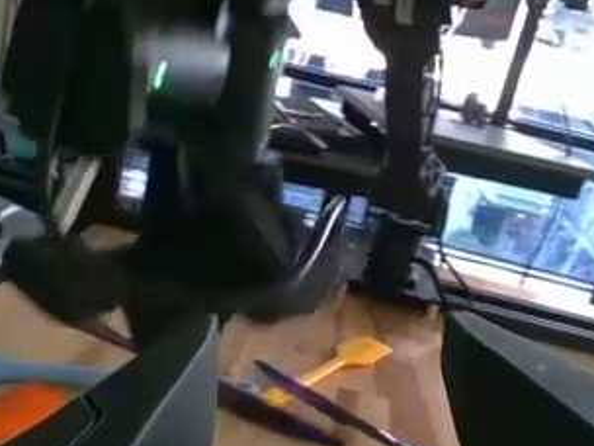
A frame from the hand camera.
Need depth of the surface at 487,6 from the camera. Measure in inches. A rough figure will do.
approx. 50 in
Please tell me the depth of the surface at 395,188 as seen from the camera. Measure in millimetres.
approx. 700 mm
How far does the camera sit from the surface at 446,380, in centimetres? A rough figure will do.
approx. 10 cm
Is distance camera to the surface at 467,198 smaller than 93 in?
no
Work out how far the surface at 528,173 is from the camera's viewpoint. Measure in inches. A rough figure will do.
approx. 48 in
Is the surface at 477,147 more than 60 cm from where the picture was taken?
yes
